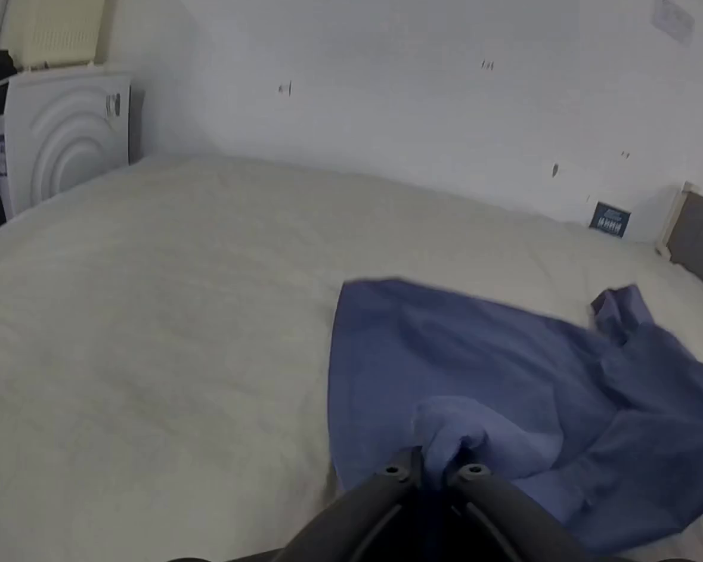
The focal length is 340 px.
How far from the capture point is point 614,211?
3.403ft

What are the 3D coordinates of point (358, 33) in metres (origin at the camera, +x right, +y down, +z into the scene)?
(-0.023, -0.807, 0.935)

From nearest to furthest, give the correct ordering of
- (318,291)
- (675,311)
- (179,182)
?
(318,291), (675,311), (179,182)

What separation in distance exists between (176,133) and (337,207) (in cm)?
91.8

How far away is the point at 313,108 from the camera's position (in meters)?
1.076

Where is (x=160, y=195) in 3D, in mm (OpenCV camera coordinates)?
(-425, -185, 670)

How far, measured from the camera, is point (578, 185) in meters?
1.028

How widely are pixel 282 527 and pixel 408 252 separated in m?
0.453

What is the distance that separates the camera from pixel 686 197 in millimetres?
859

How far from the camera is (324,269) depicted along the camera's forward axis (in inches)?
18.66

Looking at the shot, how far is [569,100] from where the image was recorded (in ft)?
2.949

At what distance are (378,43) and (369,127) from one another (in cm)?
29.1

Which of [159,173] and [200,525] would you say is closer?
[200,525]

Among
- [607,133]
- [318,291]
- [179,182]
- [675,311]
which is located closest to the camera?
[318,291]

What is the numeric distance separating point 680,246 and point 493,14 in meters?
1.104

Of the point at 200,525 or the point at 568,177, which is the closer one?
the point at 200,525

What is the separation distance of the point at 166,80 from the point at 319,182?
0.856m

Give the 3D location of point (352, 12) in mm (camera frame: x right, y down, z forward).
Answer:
(-49, -879, 903)

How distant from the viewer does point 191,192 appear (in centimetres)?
70.5

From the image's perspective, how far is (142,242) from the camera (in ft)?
1.598

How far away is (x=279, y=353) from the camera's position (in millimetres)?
328

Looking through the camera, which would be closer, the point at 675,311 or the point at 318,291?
the point at 318,291

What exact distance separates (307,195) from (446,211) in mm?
349
